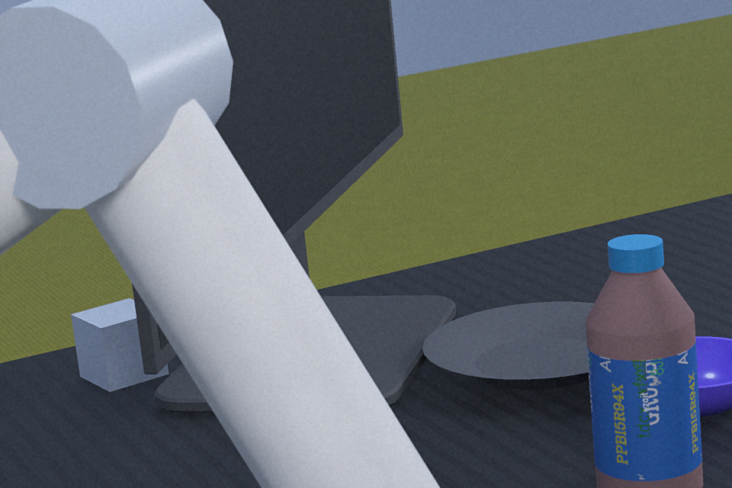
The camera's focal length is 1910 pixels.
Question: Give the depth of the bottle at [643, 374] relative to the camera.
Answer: 103 cm

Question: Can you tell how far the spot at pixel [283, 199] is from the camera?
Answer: 128 cm

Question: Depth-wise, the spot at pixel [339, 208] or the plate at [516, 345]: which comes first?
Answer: the plate at [516, 345]

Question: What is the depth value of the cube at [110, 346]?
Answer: 132 cm

